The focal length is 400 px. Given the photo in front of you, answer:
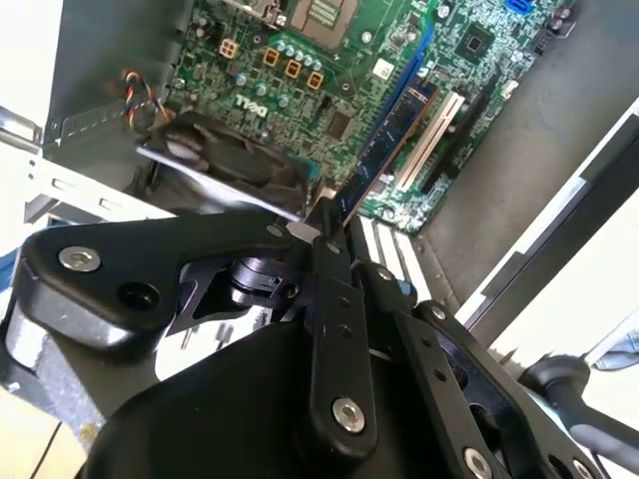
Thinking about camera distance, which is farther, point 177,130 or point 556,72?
point 556,72

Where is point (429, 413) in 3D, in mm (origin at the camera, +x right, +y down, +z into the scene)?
(20, 31, 70)

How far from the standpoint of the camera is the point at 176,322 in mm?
89

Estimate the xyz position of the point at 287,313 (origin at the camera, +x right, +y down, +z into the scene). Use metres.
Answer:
(-0.009, 0.021, 0.110)

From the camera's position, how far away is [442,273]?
0.307 metres

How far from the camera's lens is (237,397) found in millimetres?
65

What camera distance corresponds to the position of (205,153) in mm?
227

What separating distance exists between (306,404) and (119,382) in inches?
1.22

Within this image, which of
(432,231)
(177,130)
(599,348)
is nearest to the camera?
(177,130)

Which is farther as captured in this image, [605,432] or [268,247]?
[605,432]

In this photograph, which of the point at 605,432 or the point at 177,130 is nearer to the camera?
the point at 177,130

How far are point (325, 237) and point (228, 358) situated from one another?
6.3 cm

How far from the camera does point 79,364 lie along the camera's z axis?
64 millimetres

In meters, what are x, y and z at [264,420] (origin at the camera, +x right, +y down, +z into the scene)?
(-0.009, 0.029, 0.063)

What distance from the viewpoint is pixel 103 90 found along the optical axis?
0.226 metres

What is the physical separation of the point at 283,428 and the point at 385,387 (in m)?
0.026

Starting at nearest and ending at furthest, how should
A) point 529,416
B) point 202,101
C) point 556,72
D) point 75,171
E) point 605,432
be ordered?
point 529,416, point 75,171, point 556,72, point 202,101, point 605,432

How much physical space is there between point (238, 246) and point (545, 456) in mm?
80

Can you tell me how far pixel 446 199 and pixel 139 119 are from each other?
252mm

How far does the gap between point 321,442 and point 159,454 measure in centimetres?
2.2

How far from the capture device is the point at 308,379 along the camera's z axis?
68 millimetres

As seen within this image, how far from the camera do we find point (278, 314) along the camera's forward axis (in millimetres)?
113

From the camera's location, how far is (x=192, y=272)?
0.288ft
